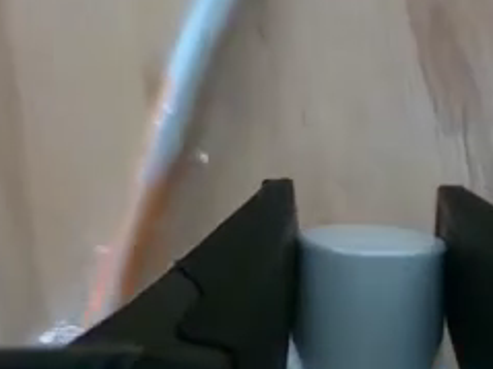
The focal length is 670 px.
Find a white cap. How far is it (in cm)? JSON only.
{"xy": [370, 264], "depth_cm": 8.8}
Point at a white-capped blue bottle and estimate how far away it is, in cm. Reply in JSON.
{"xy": [347, 328], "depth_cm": 8.9}
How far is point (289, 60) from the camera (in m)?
0.155
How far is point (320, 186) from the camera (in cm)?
14.9
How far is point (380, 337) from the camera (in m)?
0.088
